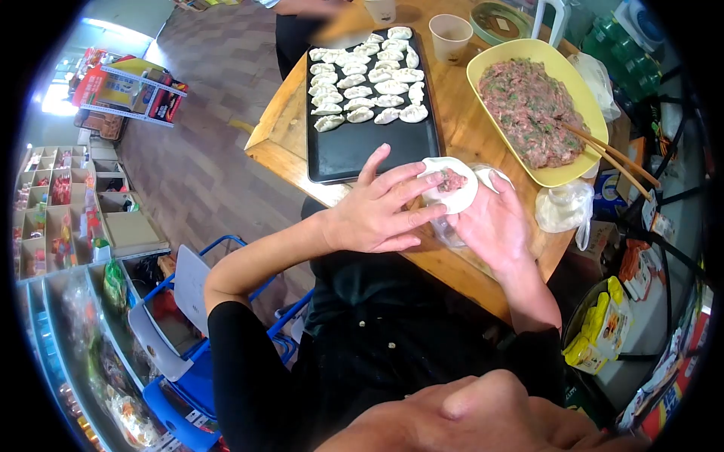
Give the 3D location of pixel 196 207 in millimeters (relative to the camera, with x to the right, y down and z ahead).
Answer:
(-1165, -157, 1265)

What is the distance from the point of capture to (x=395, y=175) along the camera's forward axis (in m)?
0.235

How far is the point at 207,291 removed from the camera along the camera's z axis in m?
0.298

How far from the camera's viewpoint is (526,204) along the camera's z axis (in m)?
0.328

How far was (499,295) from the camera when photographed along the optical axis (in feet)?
1.156

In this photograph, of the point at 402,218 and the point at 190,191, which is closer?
the point at 402,218

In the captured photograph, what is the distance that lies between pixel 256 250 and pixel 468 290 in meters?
0.345

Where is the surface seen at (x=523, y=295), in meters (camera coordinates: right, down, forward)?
(0.230, 0.097, 0.276)

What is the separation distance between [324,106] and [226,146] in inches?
45.00

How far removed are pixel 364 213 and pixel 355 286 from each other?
21.3 centimetres

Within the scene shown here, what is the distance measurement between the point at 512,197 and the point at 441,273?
0.186m

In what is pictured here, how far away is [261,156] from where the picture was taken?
42.8 centimetres

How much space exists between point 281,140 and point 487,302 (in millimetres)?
496

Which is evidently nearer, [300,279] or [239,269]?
[239,269]

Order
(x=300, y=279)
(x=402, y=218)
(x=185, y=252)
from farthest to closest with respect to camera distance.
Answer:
(x=300, y=279) → (x=185, y=252) → (x=402, y=218)

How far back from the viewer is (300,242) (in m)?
0.301

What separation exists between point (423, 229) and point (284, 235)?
0.219m

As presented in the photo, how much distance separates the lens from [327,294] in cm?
52.3

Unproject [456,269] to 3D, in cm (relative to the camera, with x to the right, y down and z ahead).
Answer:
(15.0, 6.6, 36.8)

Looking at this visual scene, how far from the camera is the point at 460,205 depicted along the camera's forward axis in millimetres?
273

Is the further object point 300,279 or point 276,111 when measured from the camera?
point 300,279

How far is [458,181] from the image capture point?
0.266 metres

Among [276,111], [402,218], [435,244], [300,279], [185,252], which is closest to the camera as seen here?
[402,218]
